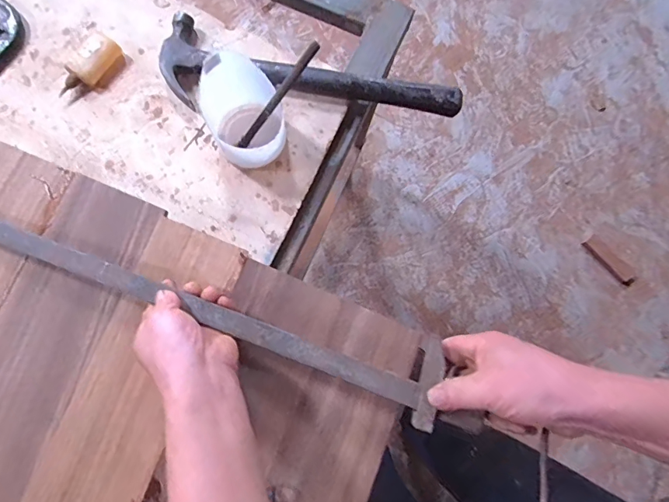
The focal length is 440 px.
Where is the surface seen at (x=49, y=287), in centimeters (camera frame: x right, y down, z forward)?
(-31.3, 4.0, 46.1)

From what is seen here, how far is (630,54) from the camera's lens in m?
1.413

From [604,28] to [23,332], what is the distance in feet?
5.759

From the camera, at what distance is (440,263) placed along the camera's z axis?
128.9 cm

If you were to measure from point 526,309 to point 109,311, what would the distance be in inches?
45.30

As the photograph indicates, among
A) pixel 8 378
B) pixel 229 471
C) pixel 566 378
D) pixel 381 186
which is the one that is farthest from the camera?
pixel 381 186

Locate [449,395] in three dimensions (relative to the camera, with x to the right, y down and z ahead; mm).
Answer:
(94, 119, 388)

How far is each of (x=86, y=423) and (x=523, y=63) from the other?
4.924 ft

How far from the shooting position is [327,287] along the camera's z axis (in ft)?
4.106

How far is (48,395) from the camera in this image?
0.450 m

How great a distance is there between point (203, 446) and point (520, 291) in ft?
3.836

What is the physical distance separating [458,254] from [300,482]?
955 millimetres

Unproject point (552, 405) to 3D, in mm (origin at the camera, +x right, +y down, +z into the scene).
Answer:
(160, 112, 352)

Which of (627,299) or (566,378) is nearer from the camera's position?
(566,378)

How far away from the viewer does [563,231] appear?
1330mm

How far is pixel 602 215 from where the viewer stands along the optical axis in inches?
53.04

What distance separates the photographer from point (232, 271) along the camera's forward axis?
0.473 meters

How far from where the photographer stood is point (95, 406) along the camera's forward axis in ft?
1.469

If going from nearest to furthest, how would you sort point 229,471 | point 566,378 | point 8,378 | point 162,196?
point 229,471
point 566,378
point 8,378
point 162,196

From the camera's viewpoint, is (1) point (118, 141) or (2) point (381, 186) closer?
(1) point (118, 141)

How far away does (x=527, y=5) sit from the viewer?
1.423m

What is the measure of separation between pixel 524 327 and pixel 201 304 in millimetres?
1098

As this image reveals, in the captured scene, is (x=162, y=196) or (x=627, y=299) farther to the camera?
(x=627, y=299)
